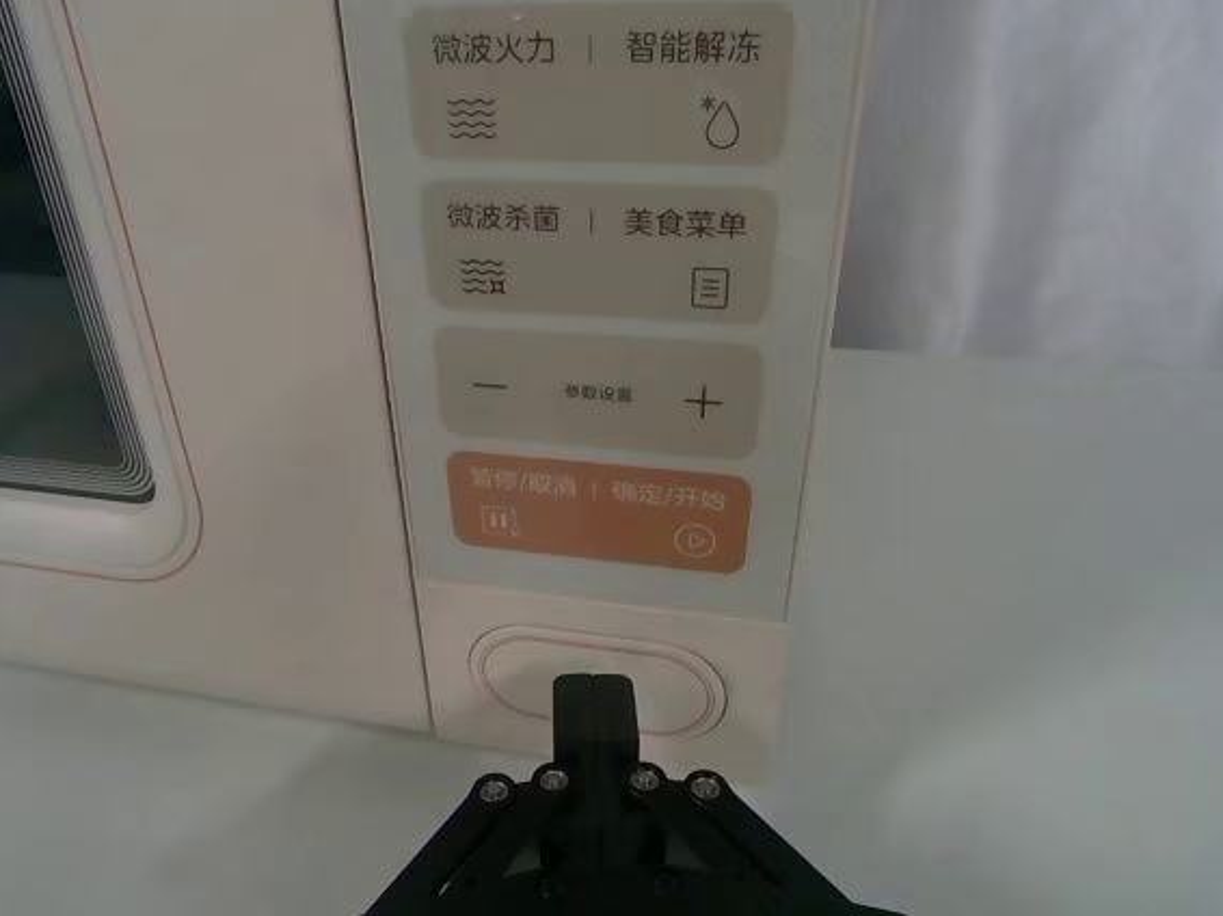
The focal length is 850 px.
Operator: Along the viewing direction, how far away is the orange key located at (x=599, y=510)? Reply in plain English.
Robot: From the viewpoint of this photo, the orange key located at (x=599, y=510) is 6.5 inches away.
Operator: Please, the length of the orange key located at (x=599, y=510)? Reply in plain English.
Robot: The longest visible dimension of the orange key located at (x=599, y=510) is 2.3 inches.
